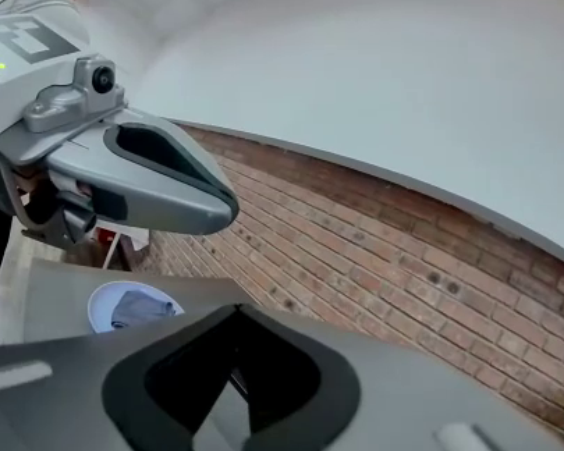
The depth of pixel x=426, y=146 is 588 mm.
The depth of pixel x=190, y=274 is 1162 mm.
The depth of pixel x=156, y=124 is 121 mm.
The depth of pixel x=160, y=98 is 1801 mm.
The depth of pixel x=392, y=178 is 694 mm.
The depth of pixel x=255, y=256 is 976 mm.
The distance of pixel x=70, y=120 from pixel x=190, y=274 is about 1221 mm.
